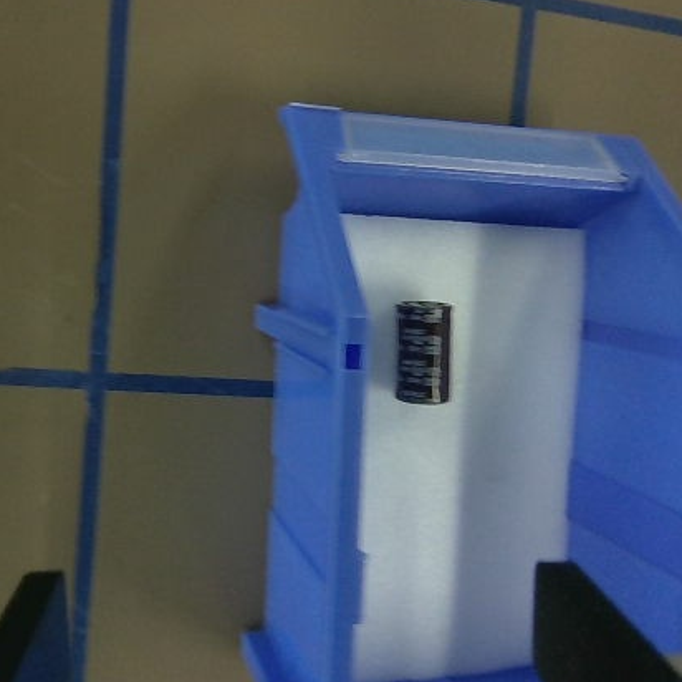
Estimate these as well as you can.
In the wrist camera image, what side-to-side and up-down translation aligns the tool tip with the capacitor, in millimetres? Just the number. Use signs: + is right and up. (+90, +4)
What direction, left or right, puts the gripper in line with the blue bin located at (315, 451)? right
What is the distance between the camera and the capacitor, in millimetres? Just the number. 423
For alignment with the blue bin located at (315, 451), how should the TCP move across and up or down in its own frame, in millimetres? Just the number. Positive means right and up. (+23, -28)
